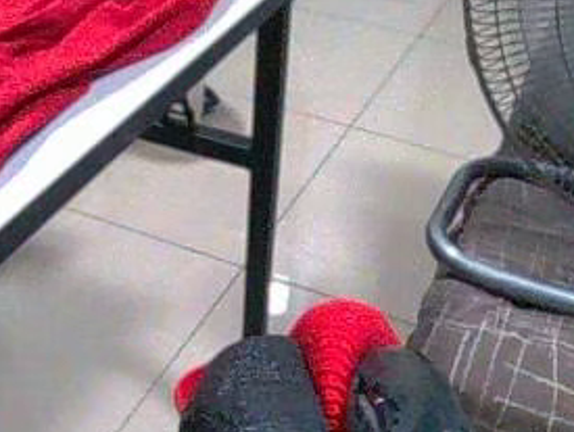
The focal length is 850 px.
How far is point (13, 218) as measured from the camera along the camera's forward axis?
35.1 cm

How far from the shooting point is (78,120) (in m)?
0.416

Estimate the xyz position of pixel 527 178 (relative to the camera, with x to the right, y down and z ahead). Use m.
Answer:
(0.276, -0.040, 0.999)

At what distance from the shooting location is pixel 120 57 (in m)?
0.461

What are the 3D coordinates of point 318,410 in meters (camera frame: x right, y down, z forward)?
(0.003, 0.018, 0.075)

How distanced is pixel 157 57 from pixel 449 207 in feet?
1.619

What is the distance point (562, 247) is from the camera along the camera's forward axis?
0.896 m

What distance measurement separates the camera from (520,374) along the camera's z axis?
0.741m

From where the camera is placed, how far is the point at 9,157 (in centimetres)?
38.4

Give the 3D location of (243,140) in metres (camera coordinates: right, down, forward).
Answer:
(-0.045, -0.072, 0.854)

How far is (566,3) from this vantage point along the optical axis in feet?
2.384

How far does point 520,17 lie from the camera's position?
2.504ft

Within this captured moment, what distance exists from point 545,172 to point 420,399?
0.819m

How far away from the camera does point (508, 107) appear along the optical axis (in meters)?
0.837
